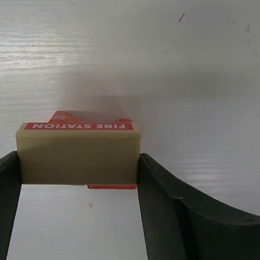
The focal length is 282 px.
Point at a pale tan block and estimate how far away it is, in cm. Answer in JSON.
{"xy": [78, 157], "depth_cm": 13.9}
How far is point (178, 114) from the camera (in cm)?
21.2
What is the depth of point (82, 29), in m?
0.200
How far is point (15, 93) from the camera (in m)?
0.215
